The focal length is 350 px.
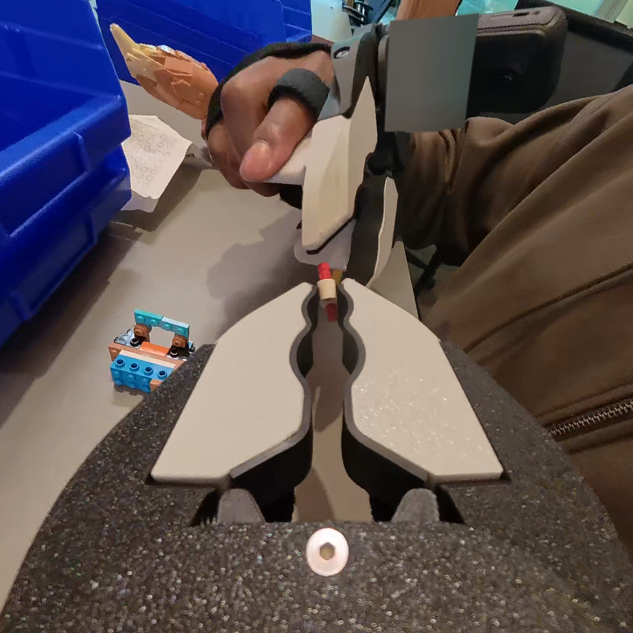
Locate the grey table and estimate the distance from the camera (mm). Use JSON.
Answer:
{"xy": [47, 415], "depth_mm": 198}

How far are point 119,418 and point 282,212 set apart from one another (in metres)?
0.265

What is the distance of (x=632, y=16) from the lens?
14.016 ft

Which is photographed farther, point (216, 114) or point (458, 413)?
point (216, 114)

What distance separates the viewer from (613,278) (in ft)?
0.709

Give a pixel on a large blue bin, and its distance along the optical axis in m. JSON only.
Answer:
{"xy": [2, 119], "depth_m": 0.254}

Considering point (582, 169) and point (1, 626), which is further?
point (582, 169)

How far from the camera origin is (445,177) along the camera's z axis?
37.3 centimetres

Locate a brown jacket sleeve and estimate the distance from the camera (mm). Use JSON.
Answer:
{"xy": [593, 210], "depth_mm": 247}

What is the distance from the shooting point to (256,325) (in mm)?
103

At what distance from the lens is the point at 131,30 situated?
23.97 inches

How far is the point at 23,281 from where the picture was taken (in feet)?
0.629

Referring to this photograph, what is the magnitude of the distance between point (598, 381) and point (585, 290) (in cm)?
6.2

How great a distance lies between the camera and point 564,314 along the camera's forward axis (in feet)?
0.779

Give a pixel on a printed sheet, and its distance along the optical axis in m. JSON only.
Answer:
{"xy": [151, 156], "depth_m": 0.332}

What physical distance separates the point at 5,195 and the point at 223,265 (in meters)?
0.159

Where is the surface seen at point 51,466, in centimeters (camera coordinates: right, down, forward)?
(-13.1, 7.5, 18.3)

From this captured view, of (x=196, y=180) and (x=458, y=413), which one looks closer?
(x=458, y=413)

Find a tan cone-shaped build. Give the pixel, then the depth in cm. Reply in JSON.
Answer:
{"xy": [165, 73], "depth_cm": 33.6}

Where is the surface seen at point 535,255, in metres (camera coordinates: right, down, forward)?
(0.173, -0.048, 0.269)

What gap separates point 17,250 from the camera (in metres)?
0.191

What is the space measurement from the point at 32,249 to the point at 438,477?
231 mm
